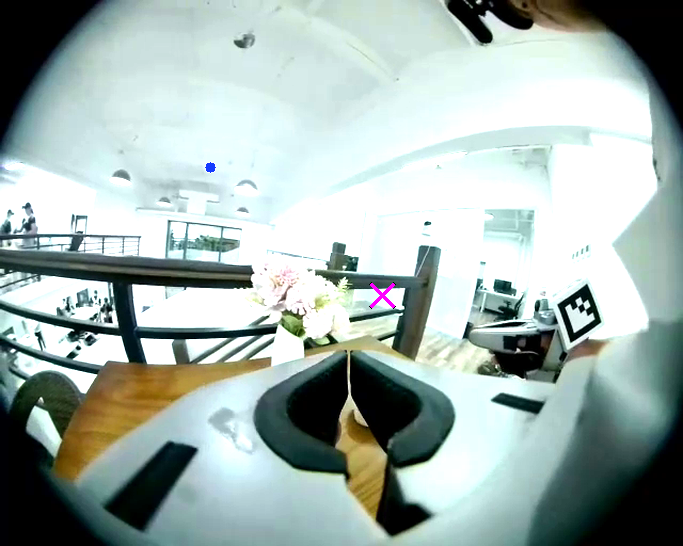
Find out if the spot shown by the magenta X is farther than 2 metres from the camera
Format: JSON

{"value": true}

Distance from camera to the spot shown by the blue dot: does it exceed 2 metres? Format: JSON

{"value": true}

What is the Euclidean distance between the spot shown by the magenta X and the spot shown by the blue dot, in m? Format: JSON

{"value_m": 5.72}

